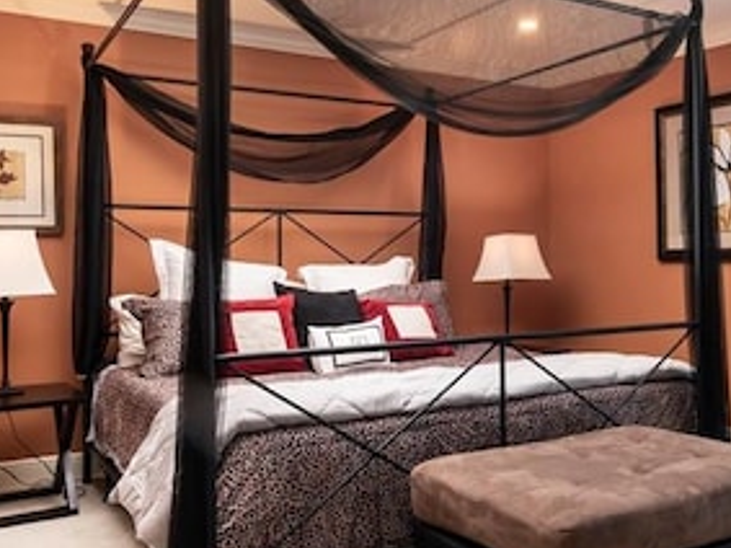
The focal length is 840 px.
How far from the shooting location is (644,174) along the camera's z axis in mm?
4874

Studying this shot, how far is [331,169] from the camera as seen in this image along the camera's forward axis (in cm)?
432

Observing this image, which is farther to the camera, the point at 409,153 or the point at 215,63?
the point at 409,153

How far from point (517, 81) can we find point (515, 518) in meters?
1.35

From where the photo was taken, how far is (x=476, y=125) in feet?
8.57

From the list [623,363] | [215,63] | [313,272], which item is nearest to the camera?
[215,63]

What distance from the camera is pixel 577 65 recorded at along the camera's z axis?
2.73m

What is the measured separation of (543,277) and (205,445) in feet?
9.71

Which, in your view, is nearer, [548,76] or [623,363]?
[548,76]

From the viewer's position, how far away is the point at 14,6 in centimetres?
415

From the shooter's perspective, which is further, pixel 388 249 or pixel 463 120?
pixel 388 249

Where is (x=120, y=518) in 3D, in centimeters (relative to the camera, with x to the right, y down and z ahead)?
(-101, 102, 367)

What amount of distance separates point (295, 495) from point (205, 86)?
118cm

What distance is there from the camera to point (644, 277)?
489cm

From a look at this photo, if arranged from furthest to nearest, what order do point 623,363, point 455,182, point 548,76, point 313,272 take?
point 455,182, point 313,272, point 623,363, point 548,76

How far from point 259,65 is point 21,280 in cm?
177

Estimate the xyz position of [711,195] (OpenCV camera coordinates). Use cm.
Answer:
(133, -30, 306)

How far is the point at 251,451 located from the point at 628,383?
1479mm

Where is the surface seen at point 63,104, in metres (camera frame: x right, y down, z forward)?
(-1.47, -0.84, 4.27)

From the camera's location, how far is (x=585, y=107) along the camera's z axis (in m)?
2.72

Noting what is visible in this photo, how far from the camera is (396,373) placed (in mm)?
3272

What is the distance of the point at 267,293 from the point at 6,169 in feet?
4.45

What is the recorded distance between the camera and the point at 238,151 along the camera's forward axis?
396 centimetres
